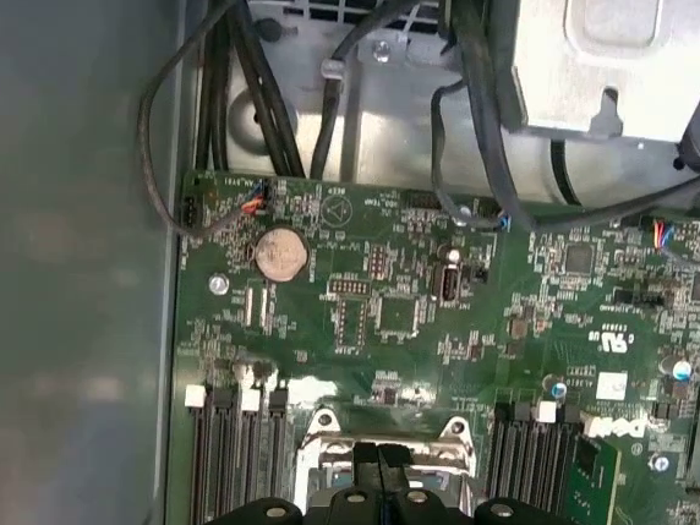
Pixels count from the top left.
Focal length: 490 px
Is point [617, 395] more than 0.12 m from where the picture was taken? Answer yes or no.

yes

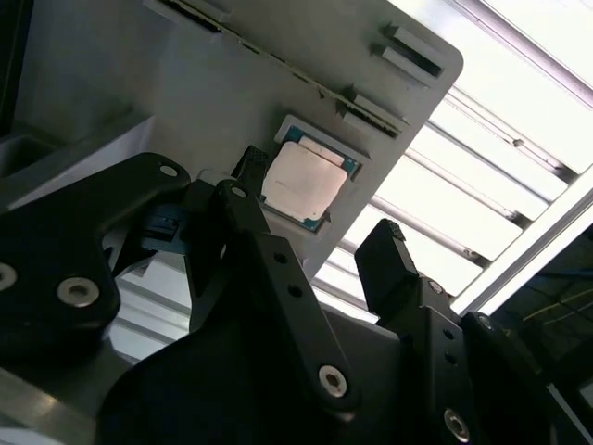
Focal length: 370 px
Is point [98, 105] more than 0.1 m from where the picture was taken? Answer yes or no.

yes

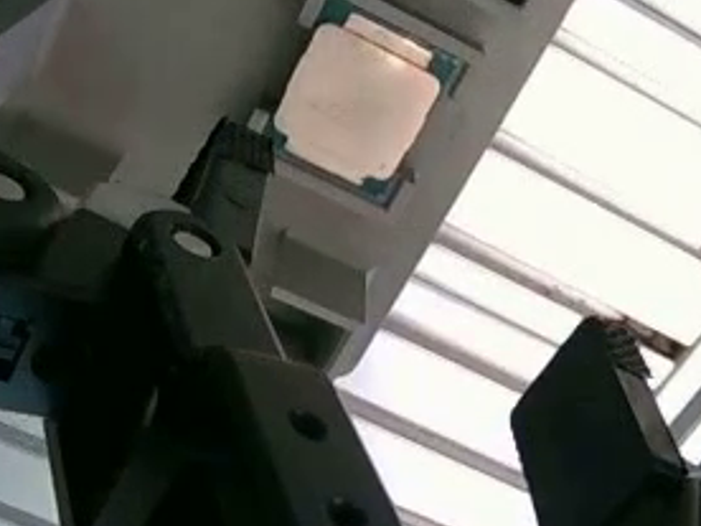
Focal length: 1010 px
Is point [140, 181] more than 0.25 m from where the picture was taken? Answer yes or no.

yes

